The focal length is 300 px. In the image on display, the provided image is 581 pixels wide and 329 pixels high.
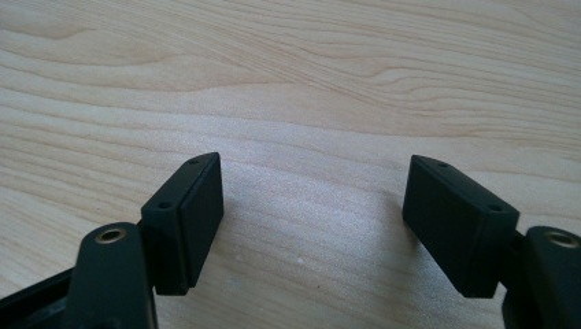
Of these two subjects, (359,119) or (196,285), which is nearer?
(196,285)

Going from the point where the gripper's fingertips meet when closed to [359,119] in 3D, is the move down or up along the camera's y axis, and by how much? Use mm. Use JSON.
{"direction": "up", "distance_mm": 25}

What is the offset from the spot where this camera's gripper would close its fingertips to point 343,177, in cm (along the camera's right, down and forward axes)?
(1.1, -0.2, 0.0)

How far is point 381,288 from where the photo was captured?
9.4 centimetres

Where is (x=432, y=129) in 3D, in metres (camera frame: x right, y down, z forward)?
(0.059, -0.014, 0.124)

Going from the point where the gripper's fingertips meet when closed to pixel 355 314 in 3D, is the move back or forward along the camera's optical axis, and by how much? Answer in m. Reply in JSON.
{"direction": "back", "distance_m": 0.022}

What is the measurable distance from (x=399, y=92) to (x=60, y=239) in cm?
14.3

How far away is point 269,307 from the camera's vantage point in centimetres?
9.1

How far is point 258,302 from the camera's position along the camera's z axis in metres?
0.092

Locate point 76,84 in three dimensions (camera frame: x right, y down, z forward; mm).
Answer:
(-96, -36, 133)

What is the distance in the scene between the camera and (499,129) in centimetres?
12.4

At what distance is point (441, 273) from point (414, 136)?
0.053 metres

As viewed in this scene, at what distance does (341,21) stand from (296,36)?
0.027 m

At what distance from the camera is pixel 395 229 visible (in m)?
0.103

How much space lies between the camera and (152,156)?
11.6 cm

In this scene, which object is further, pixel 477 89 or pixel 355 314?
pixel 477 89

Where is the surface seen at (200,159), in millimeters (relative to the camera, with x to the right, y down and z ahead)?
(-26, -1, 86)

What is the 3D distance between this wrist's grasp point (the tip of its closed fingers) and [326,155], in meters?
0.012

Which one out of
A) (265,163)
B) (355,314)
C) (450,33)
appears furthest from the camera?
(450,33)

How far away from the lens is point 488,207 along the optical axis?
63 millimetres

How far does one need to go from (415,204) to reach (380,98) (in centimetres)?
6.1

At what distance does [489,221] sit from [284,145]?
7.4 centimetres

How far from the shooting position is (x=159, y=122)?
0.123 meters

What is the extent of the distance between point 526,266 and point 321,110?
0.088 meters

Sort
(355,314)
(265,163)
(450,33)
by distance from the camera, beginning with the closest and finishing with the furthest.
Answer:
(355,314), (265,163), (450,33)

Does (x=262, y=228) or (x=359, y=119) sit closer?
(x=262, y=228)

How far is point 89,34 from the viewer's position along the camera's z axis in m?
0.148
